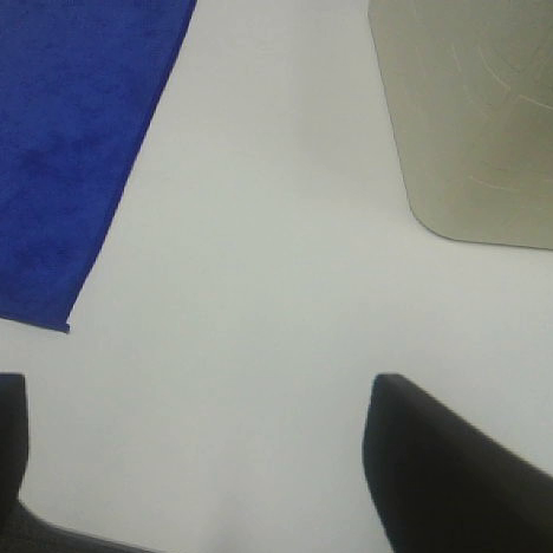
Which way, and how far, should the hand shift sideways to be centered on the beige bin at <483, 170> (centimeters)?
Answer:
17.0 cm to the right
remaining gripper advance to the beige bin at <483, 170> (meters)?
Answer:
roughly 0.237 m
